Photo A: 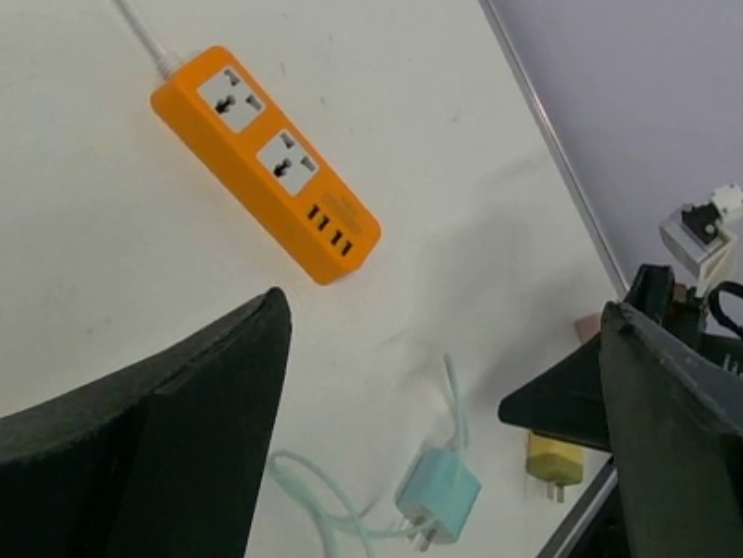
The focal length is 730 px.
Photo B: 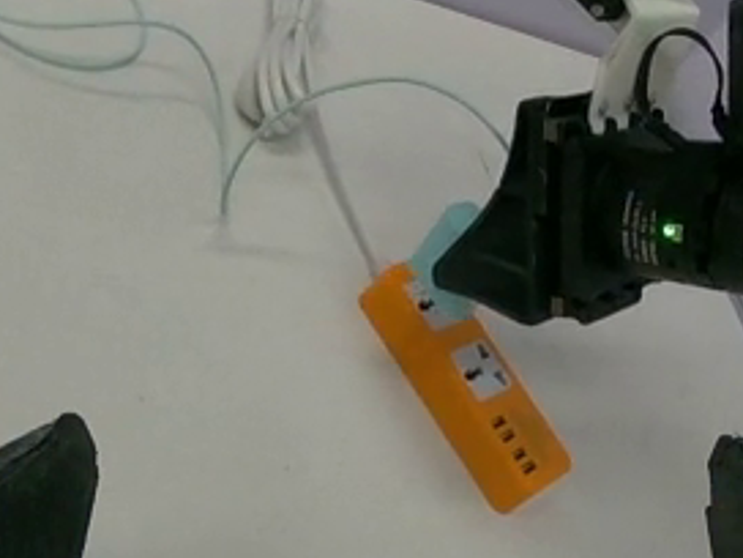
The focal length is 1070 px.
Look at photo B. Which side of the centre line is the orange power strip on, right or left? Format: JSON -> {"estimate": "right"}
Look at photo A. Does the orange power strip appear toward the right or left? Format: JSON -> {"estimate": "left"}
